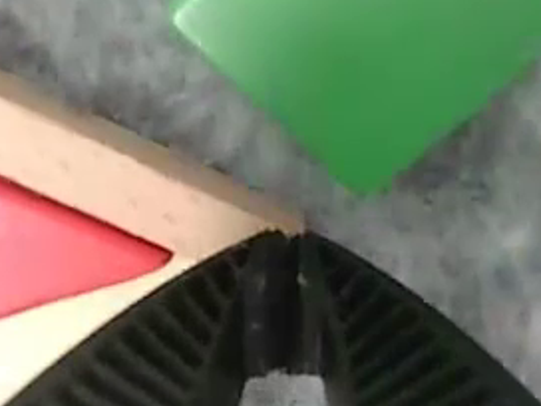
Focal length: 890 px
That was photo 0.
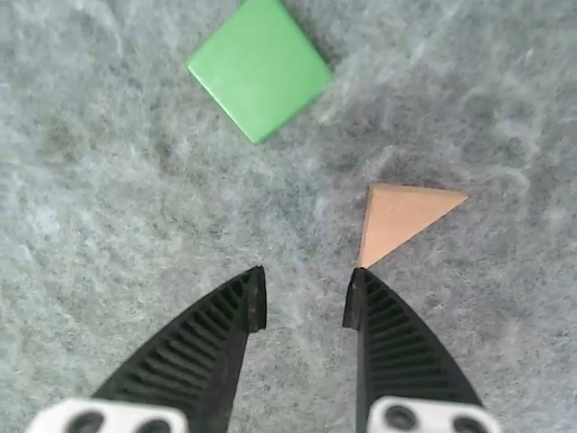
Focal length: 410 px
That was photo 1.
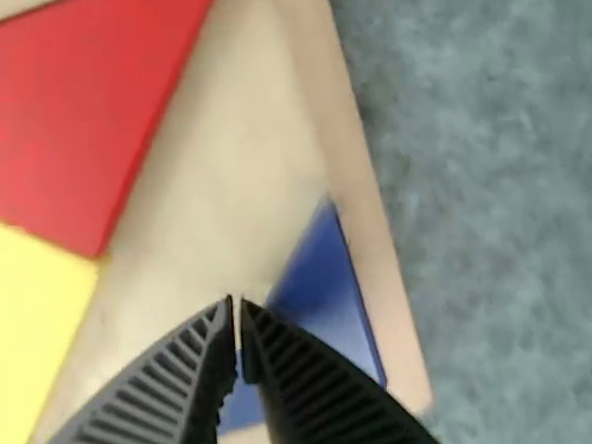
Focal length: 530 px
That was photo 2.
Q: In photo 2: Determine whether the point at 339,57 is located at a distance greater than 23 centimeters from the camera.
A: no
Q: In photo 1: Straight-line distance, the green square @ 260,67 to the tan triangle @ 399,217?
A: 7.2 centimeters
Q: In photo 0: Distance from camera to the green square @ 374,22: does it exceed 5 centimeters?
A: yes
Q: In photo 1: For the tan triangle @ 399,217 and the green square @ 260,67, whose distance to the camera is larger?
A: the tan triangle
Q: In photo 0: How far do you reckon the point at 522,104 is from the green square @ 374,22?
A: 2.6 centimeters
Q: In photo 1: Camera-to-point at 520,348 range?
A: 18.2 centimeters
